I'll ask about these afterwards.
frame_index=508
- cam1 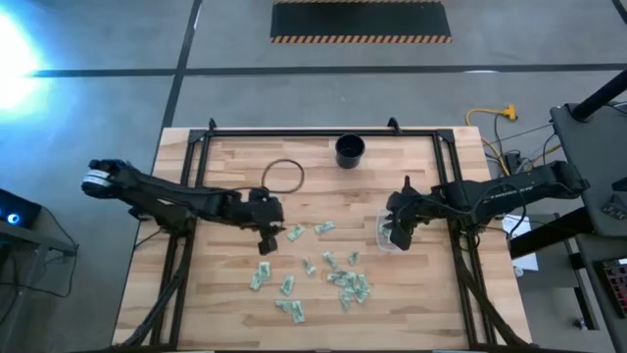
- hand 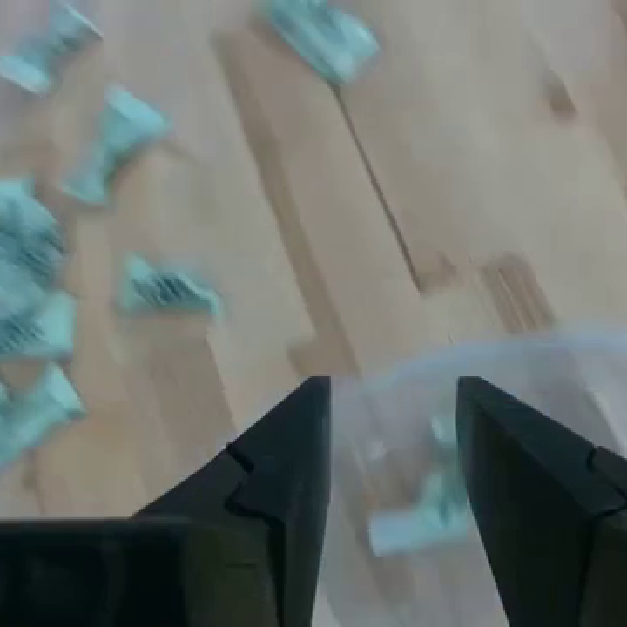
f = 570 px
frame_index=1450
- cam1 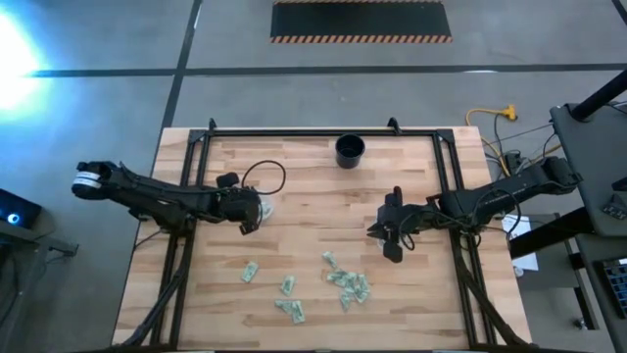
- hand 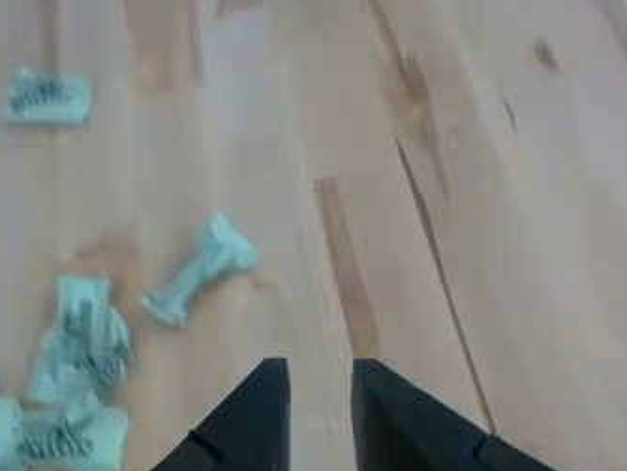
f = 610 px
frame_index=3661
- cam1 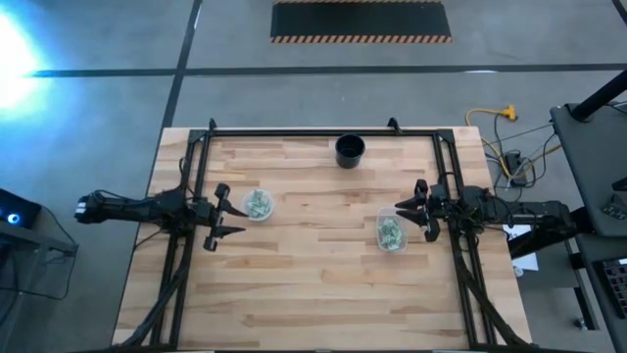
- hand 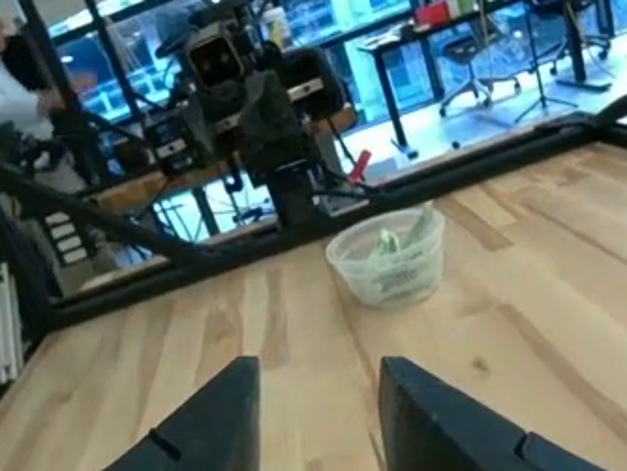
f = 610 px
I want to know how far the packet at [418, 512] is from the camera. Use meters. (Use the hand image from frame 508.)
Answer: From the look of it, the packet at [418, 512] is 0.204 metres from the camera.
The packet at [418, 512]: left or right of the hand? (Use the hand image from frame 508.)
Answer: With respect to the fingers, the packet at [418, 512] is located on the right.
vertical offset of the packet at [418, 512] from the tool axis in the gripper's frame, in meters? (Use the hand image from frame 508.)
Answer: Seen from the wrist camera, the packet at [418, 512] sits off the gripper axis vertically, at 0.084 metres down.
